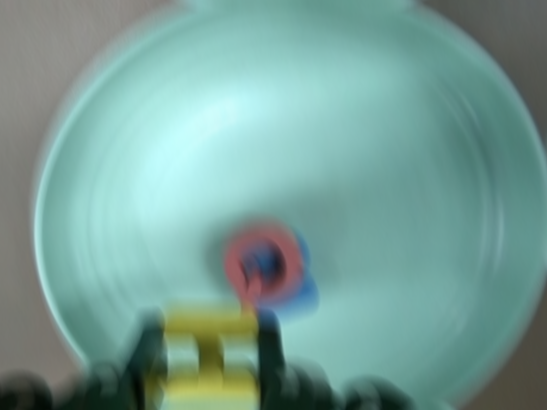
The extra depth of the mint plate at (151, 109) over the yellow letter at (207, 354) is 3.5 cm.
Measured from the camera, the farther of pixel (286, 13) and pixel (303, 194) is pixel (303, 194).
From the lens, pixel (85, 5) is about 17.1 cm away.
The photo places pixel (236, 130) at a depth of 18.8 cm.
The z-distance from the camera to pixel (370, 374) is 22.2 cm.
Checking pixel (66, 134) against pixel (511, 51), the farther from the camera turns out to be pixel (511, 51).
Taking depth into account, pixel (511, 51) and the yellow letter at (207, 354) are 16.2 cm apart.
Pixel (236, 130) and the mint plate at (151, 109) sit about 3.5 cm from each other.
